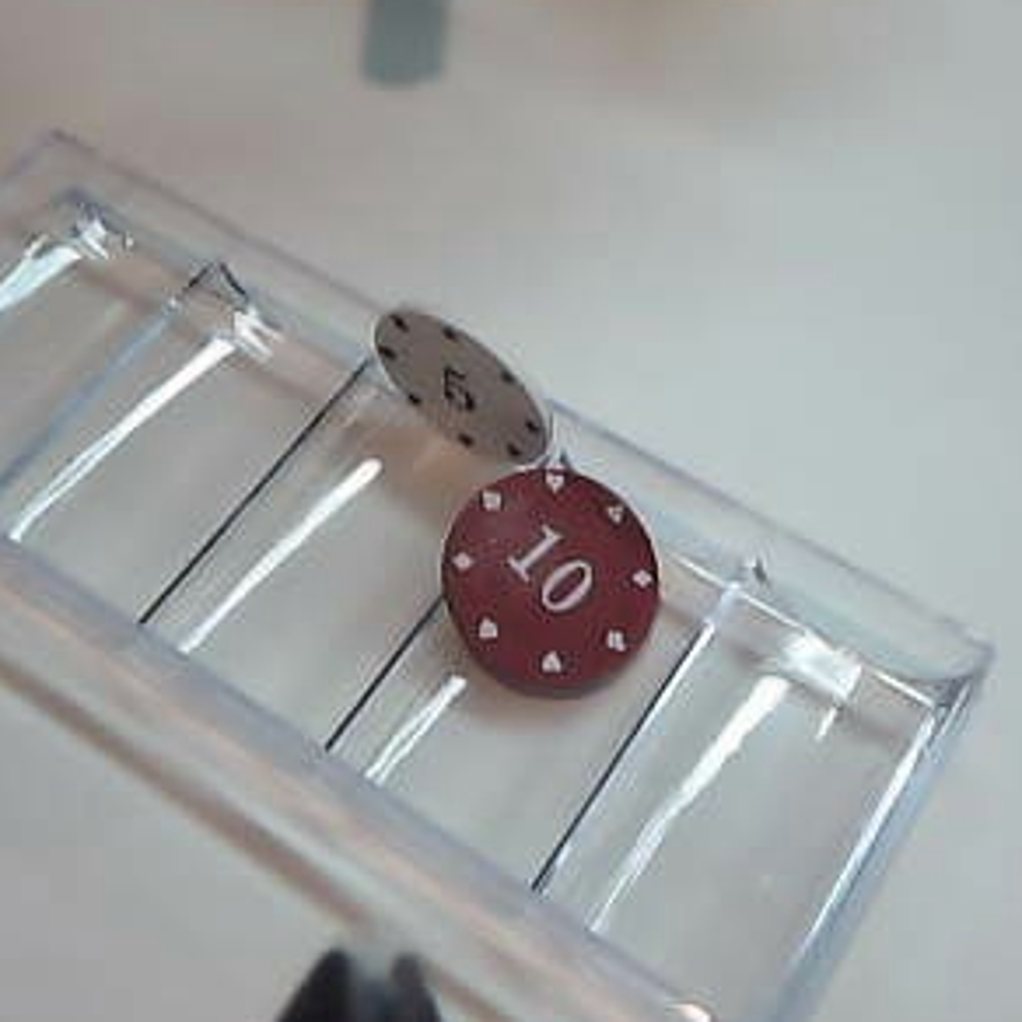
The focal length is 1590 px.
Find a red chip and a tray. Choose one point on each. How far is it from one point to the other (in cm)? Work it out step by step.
Red chip: at (551, 582), depth ≈ 27.4 cm
Tray: at (78, 607), depth ≈ 28.8 cm
Offset in the image plane ≈ 8.5 cm
Depth offset = 28.8 - 27.4 = 1.4 cm
Total distance = sqrt(offset in the image plane^2 + depth offset^2) = sqrt(8.5^2 + 1.4^2) = 8.6 cm
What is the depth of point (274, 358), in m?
0.319
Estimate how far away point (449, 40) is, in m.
0.368
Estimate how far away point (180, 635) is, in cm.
28.5
